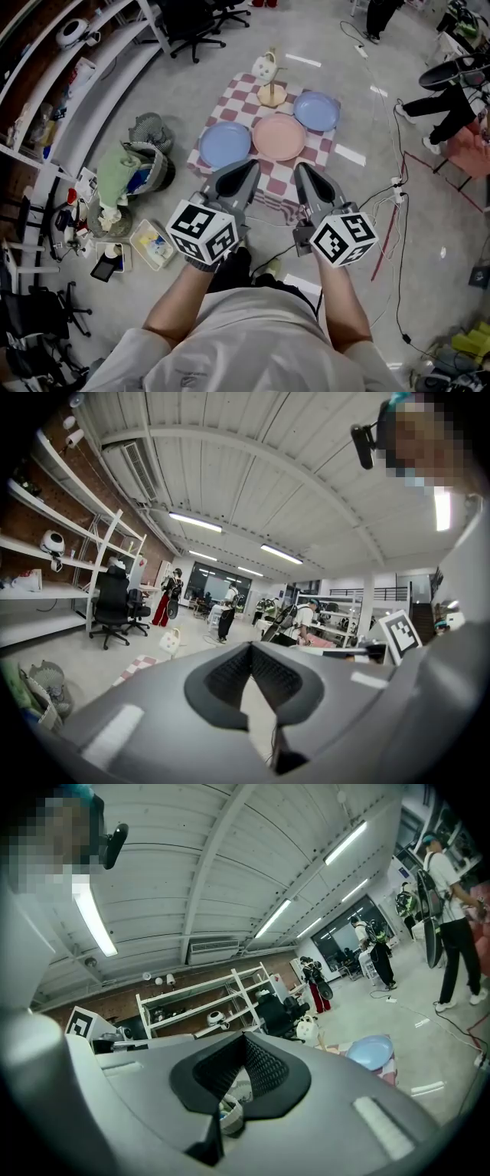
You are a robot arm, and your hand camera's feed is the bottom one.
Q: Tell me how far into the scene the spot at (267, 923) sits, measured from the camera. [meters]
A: 2.417 meters
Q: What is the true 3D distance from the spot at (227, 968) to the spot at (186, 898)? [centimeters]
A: 221.6 centimeters
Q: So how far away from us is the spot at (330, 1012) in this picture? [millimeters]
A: 2299 millimeters
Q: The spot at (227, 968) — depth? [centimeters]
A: 340.9 centimeters
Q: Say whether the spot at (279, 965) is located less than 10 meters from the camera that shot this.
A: yes
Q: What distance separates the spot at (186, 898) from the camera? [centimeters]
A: 144.7 centimeters
